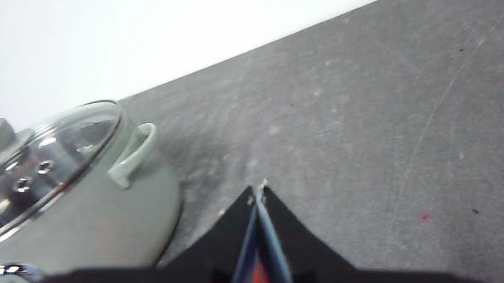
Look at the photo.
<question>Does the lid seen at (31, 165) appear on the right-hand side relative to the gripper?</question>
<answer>nope</answer>
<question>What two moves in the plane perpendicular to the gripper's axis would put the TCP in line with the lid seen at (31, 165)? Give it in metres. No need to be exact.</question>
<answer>0.22 to the left and 0.10 down</answer>
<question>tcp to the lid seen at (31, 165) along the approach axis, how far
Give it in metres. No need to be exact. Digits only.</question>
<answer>0.22</answer>
